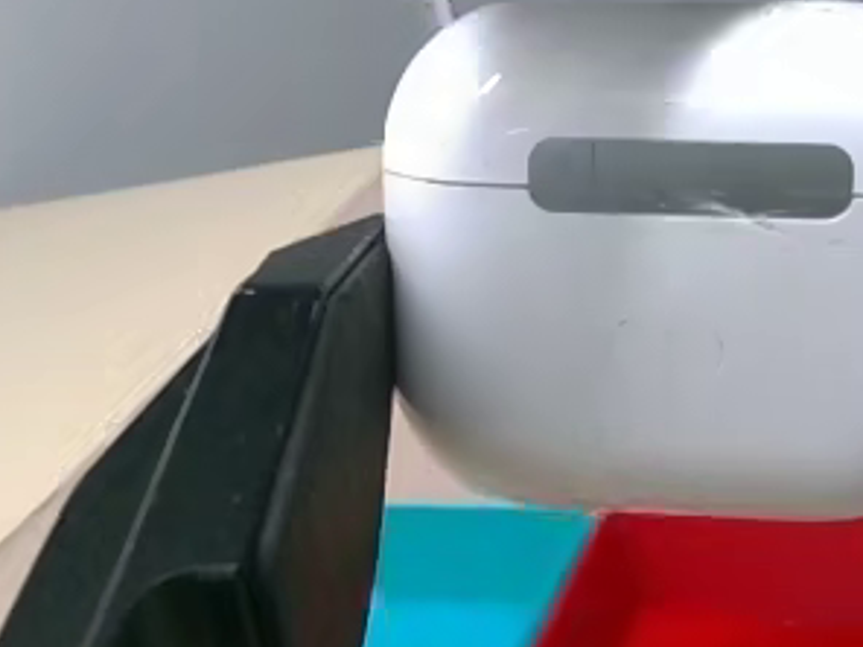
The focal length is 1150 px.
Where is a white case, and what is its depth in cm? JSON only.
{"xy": [698, 234], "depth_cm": 8.9}
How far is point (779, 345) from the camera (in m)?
0.089
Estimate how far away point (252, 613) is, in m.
0.061
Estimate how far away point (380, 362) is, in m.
0.094
